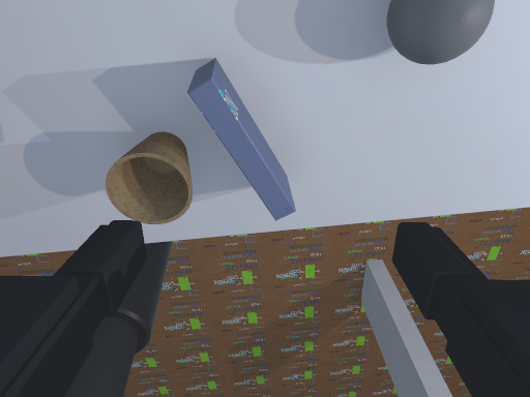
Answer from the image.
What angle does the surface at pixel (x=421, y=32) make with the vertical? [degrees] 48
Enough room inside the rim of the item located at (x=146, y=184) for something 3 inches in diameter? Nope
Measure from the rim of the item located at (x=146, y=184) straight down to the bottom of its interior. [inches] 2
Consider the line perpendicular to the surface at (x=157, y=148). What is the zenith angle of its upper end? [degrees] 81
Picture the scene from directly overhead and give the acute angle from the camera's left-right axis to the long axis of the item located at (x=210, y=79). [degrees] 61
